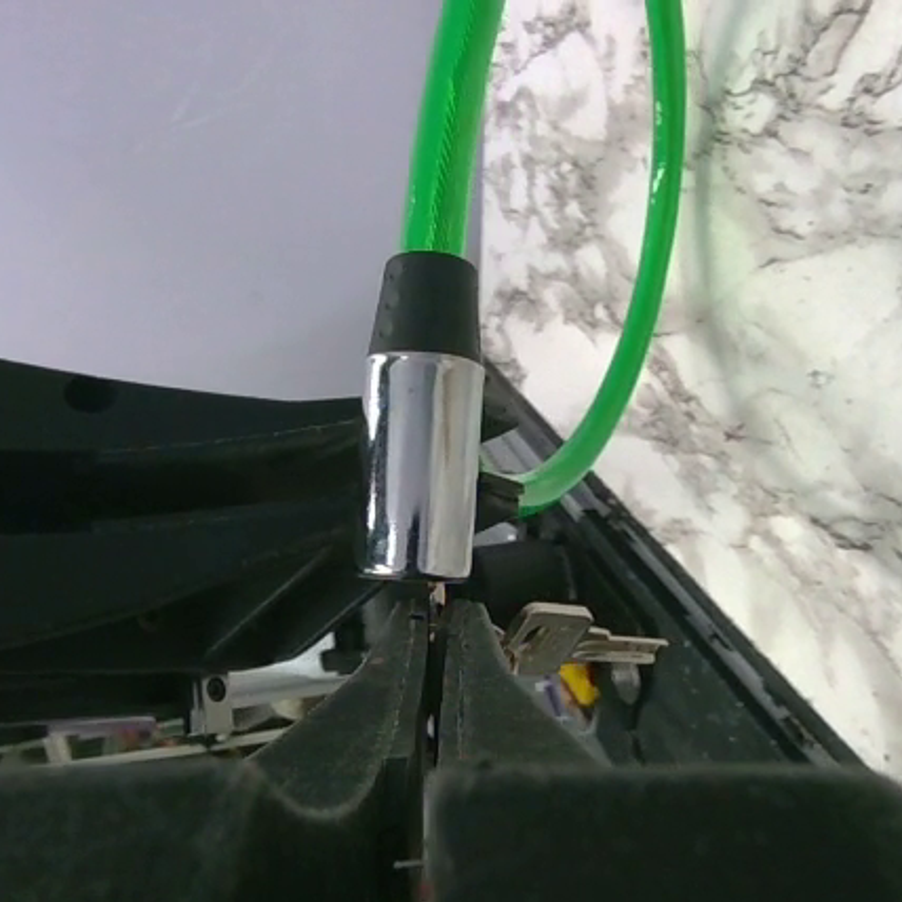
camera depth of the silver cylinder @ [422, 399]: 14.1 cm
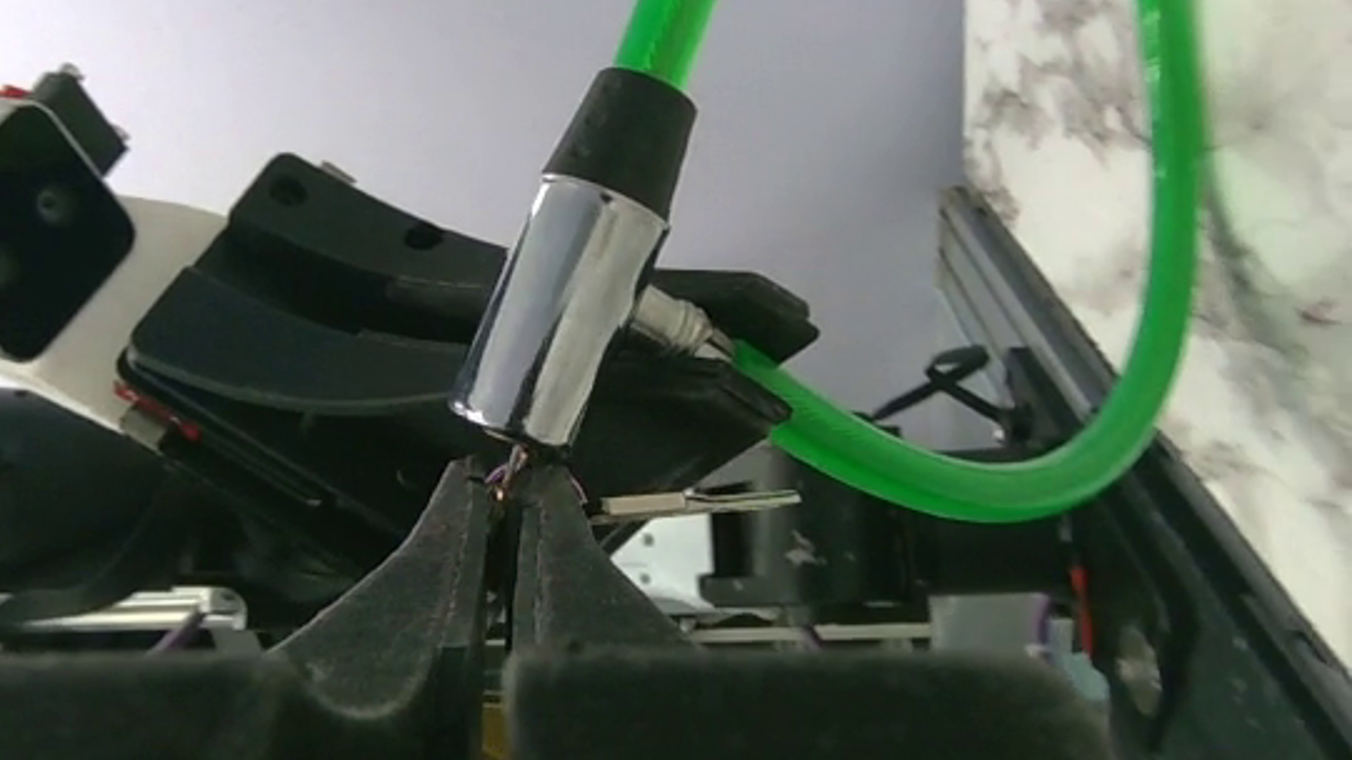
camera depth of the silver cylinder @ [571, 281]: 14.1 cm
